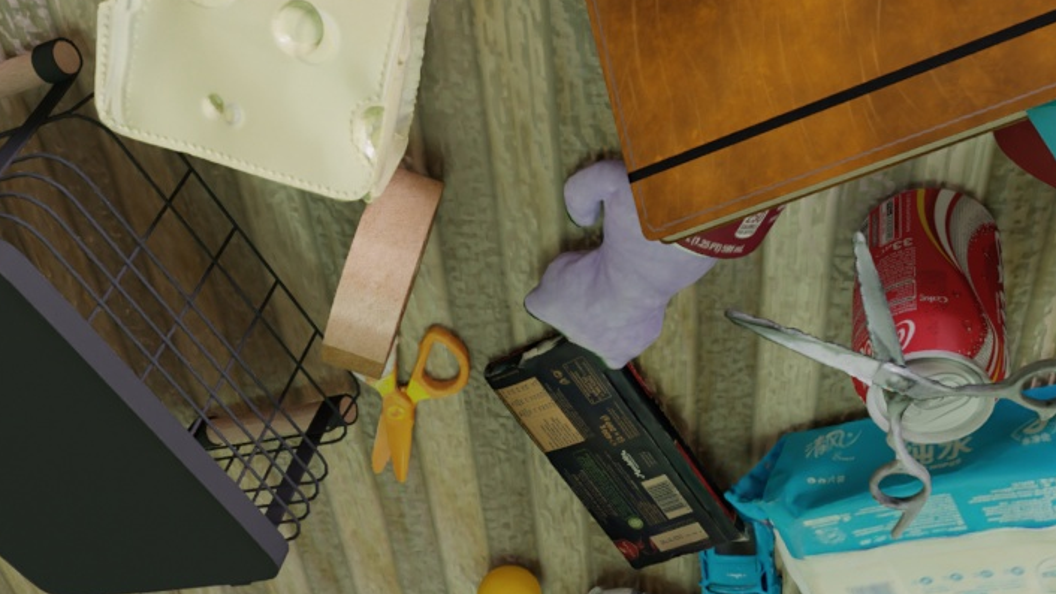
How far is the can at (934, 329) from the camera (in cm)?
58.4
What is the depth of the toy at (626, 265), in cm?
63.4
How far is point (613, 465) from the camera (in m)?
0.717
